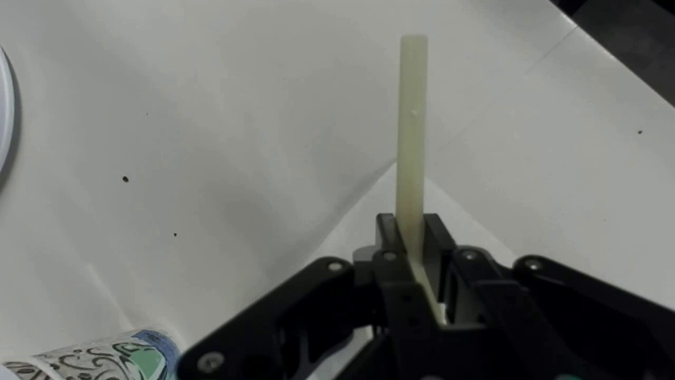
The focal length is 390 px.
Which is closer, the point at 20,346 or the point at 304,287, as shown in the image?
the point at 304,287

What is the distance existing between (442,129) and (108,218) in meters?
0.305

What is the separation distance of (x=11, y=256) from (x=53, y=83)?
0.579ft

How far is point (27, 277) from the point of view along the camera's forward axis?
1.245 ft

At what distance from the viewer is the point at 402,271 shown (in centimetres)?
12.0

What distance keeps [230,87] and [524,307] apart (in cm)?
29.8

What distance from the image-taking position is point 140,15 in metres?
0.358

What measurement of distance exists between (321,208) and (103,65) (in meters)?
0.255

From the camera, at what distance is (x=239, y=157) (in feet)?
1.067

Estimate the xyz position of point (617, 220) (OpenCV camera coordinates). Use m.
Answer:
(0.181, 0.019, 0.252)

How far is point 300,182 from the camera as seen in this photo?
0.310 meters

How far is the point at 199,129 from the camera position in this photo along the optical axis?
0.336 metres

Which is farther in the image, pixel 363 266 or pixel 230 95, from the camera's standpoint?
pixel 230 95

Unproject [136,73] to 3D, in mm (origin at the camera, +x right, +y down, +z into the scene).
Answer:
(-186, -110, 356)

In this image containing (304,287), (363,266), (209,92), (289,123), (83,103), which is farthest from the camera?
(83,103)

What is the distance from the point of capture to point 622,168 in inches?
9.94

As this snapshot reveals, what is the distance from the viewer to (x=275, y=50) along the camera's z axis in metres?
0.321
